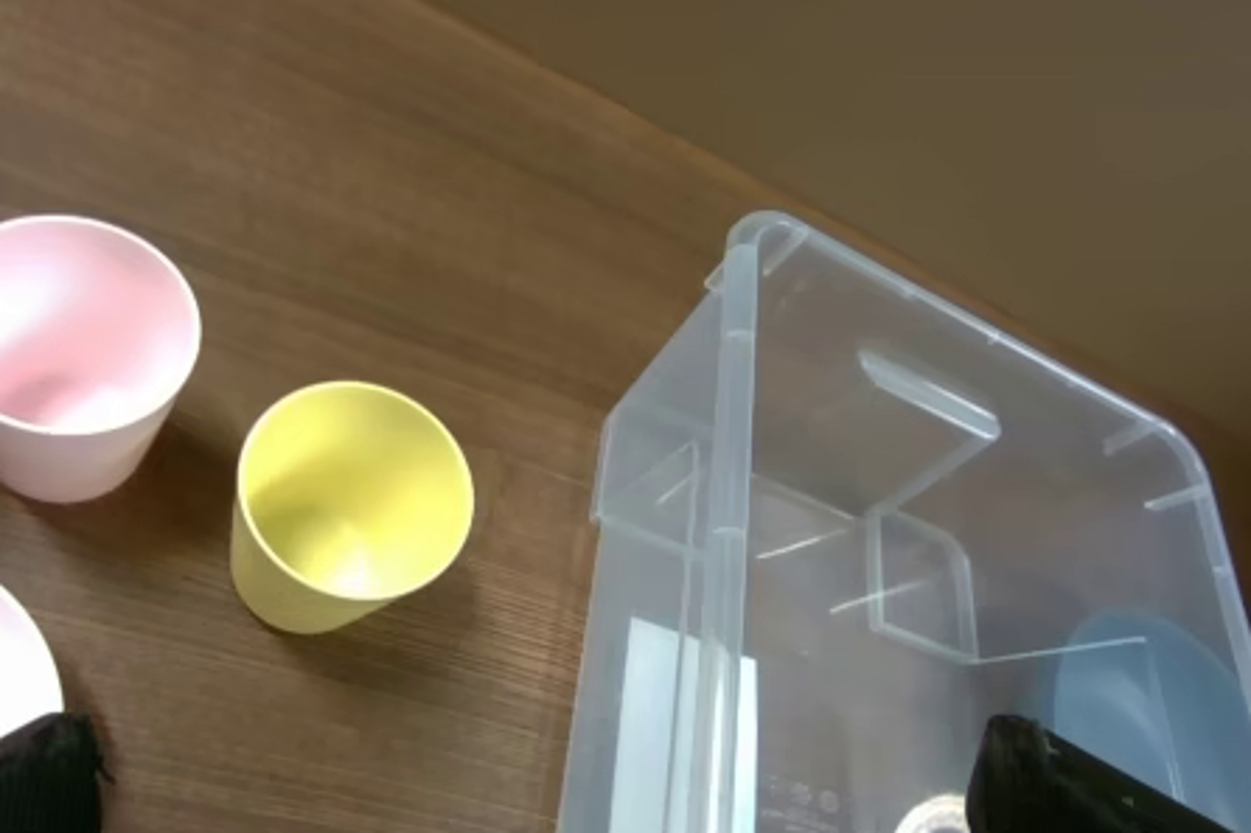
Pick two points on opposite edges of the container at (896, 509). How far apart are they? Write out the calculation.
Real size: about 28.4 cm
Edge pixels: (596, 577), (1232, 577)
Size in the image = 1232 - 596 = 636 px
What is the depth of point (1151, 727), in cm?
40.0
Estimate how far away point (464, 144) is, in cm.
50.4
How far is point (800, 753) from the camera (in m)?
0.420
